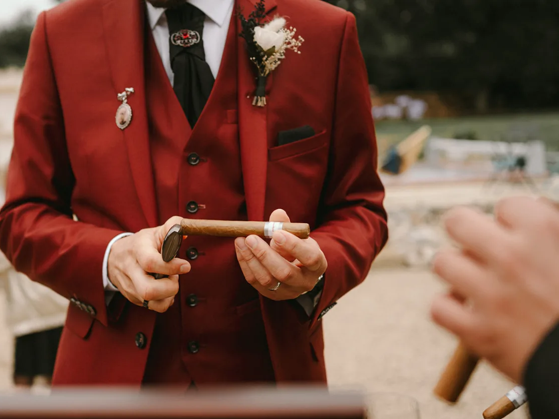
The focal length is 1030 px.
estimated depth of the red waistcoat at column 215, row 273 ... 1.43 m
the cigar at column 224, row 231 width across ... 0.02 m
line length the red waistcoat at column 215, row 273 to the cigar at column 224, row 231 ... 0.20 m
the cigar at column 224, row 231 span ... 0.18 m
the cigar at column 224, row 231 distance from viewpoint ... 1.24 m
